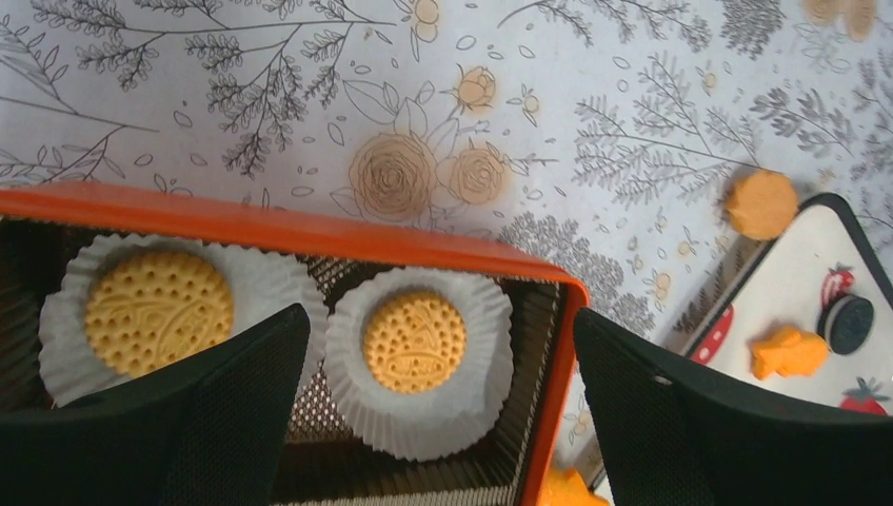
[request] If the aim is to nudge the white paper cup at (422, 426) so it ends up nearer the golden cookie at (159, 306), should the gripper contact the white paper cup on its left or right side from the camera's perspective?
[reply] right
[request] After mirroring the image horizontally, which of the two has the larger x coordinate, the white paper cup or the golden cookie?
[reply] the golden cookie
